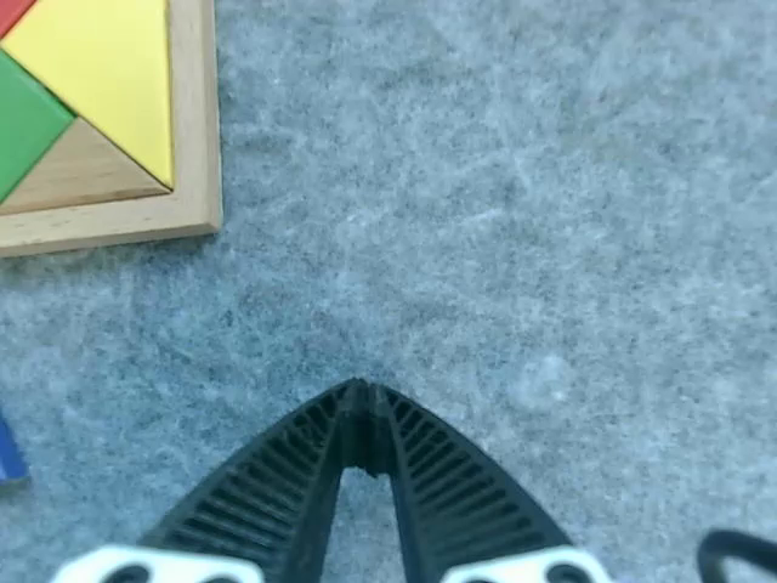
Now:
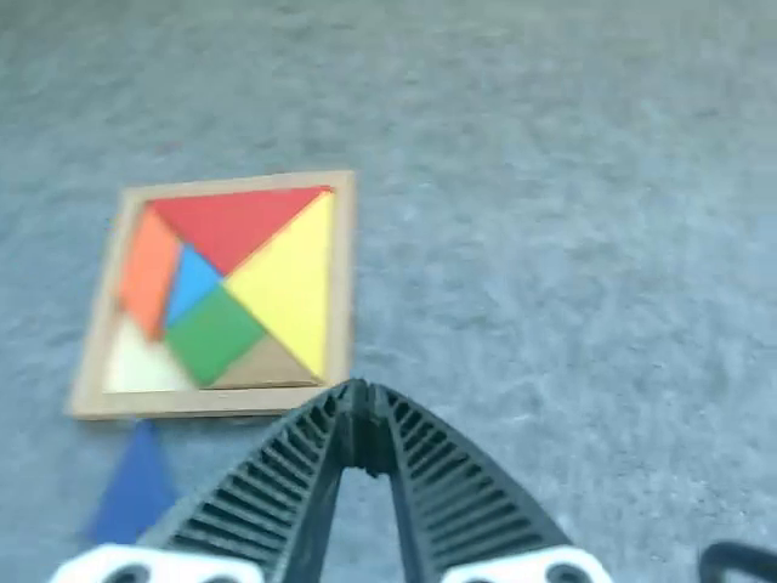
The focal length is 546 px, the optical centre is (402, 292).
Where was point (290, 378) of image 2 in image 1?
[121, 185]
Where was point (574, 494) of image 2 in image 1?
[566, 320]
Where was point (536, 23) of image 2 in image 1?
out of view
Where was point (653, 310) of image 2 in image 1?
[693, 31]
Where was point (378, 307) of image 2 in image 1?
[258, 65]
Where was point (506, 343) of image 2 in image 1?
[463, 104]
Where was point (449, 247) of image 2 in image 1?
out of view
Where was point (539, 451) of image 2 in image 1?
[516, 263]
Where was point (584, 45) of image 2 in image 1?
out of view
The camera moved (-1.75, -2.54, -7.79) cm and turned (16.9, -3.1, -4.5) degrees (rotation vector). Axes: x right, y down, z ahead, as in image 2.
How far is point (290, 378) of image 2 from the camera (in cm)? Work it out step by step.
Same point in image 1: (121, 185)
Lens distortion: small
With the camera's turn undone = (121, 185) rotated by (-16.9, 3.1, 4.5) degrees = (165, 328)
Parallax in x = 165 - 290 = -125 px
Pixels from centre = 165 - 402 = -237 px
Depth = (focal length * move right - pixels from centre * move ahead) / parallax = (546 * (-1.75) - (-237) * (-7.79)) / (-125) = (-955.5 - 1846.23) / (-125) = -2801.73 / (-125) = 22.4 cm
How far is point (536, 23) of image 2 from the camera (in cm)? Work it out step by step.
Same point in image 1: out of view, so can't triangulate
Estimated depth ≈ 31.4 cm
